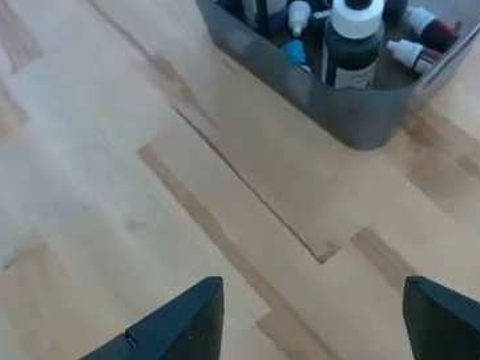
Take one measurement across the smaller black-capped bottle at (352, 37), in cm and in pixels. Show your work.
Actual size ≈ 3.4 cm
Opposite edges: (323, 36), (382, 40)
Size in the image = √((382 - 323)² + (40 - 36)²) = 59 px
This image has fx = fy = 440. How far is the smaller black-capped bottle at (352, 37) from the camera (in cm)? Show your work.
Distance = focal length · actual size / size in the image = 440 · 3.4 / 59 = 25.4 cm
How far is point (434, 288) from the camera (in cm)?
9.9
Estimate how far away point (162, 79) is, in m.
0.34
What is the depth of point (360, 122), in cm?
28.1
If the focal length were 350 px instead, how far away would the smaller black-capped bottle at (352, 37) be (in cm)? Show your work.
Distance = focal length · actual size / size in the image = 350 · 3.4 / 59 = 20.2 cm
